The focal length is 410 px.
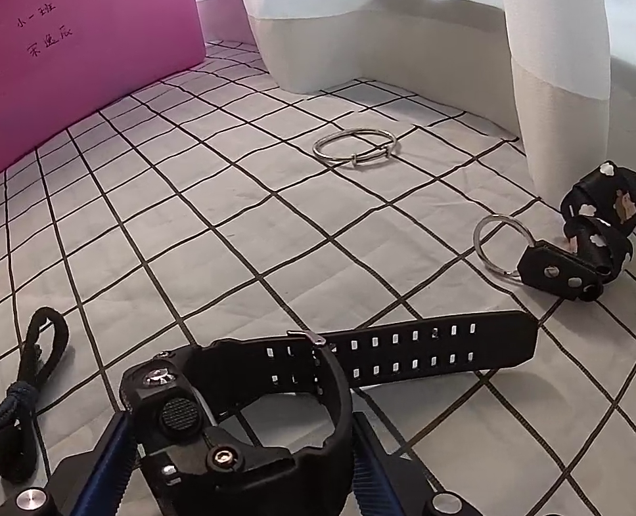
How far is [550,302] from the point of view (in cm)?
15.7

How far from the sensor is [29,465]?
11.3 cm

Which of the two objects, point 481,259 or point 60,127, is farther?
point 60,127

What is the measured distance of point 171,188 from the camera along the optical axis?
23.8 cm

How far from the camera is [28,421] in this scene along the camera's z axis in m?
0.125

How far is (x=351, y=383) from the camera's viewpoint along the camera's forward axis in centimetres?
13.2

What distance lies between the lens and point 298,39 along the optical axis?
0.296 meters

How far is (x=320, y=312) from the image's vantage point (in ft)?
0.530

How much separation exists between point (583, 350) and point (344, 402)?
0.366 feet

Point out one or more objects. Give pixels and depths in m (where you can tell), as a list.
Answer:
- silver bangle (355, 147)
- black digital watch (236, 439)
- white curtain (585, 12)
- black leather strap (565, 255): 0.150 m

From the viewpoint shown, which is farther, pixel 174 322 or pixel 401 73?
pixel 401 73

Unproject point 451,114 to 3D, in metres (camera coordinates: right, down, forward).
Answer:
(0.103, -0.110, 0.284)

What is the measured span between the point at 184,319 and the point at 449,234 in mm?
128

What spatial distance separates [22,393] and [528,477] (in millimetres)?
198

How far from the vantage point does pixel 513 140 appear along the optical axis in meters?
0.254

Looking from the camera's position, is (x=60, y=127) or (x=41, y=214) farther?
(x=60, y=127)

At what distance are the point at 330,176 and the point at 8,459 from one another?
21.3cm

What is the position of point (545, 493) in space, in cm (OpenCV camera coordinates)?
(8.1, 7.1, 10.3)
